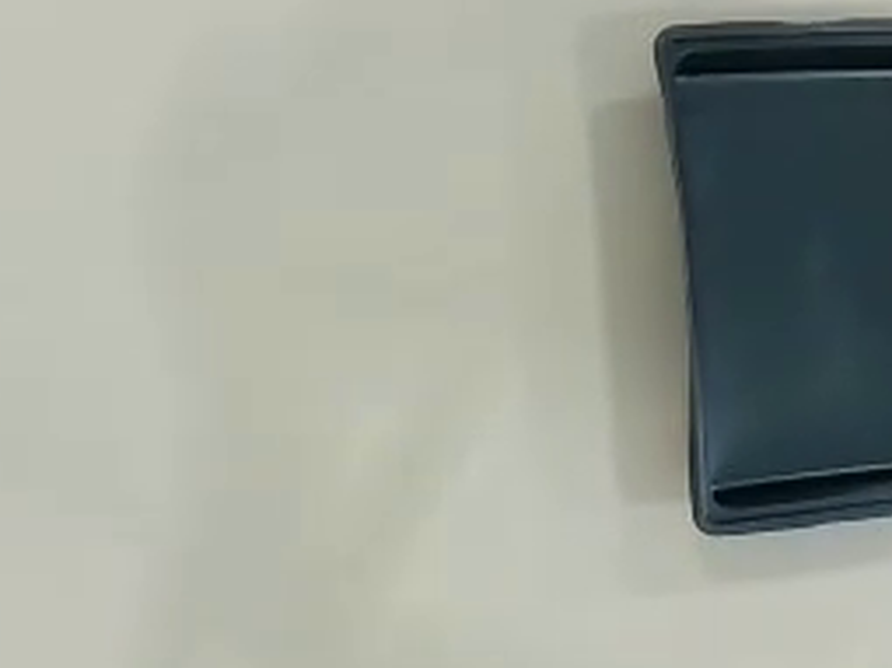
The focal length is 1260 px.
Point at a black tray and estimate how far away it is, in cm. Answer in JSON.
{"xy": [841, 141], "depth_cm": 48.5}
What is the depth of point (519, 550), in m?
0.48
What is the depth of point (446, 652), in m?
0.48
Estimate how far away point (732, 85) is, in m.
0.48
